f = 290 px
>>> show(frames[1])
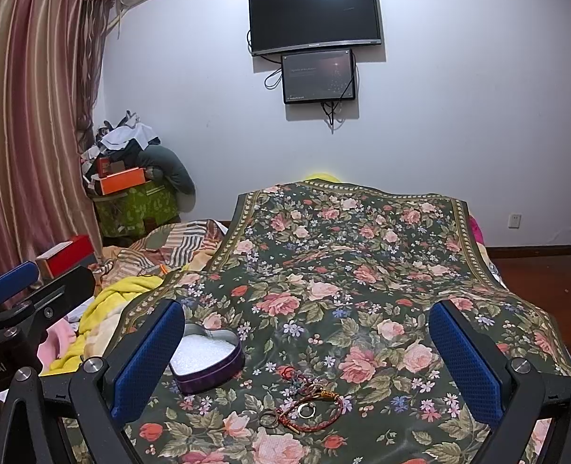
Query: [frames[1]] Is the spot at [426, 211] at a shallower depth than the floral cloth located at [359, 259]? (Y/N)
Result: N
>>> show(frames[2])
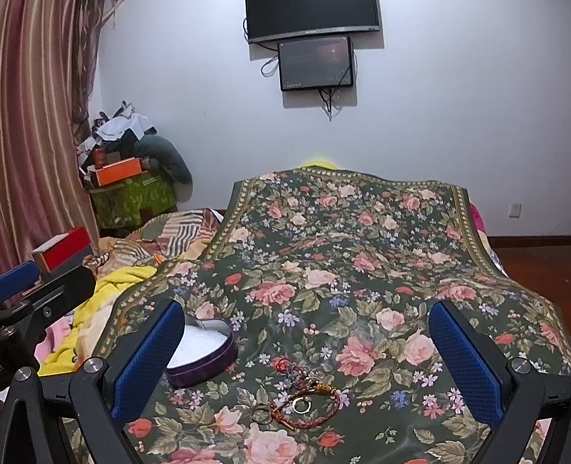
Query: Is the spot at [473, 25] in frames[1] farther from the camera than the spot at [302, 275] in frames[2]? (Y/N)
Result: Y
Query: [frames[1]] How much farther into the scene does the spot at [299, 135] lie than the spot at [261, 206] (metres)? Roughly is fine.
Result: 0.73
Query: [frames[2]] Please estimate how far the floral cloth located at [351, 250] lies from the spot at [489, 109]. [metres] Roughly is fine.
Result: 1.40
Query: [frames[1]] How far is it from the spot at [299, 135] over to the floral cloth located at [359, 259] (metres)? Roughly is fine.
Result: 1.19
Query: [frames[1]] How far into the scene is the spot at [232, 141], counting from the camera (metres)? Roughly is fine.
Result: 1.74
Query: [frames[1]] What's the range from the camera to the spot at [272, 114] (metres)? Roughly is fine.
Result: 1.62
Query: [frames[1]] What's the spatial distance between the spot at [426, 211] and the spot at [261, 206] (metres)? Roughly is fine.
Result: 0.52
